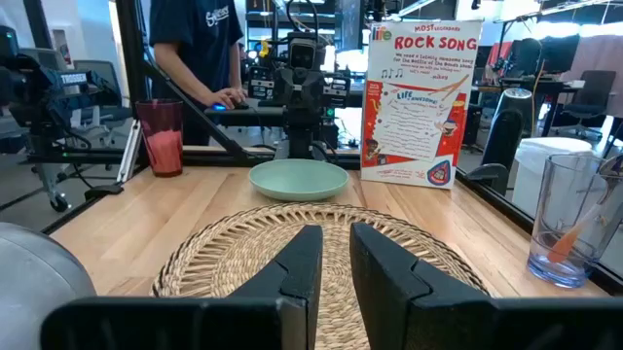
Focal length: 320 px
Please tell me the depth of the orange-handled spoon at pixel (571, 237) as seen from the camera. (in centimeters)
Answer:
Around 35.3 cm.
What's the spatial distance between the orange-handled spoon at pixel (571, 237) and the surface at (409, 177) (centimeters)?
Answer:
About 33.5 cm, straight-line.
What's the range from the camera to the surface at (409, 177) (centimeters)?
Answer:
Close to 67.1 cm.
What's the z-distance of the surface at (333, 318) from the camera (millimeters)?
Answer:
Around 313 mm.
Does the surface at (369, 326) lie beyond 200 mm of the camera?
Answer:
nope
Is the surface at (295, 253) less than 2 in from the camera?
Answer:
nope
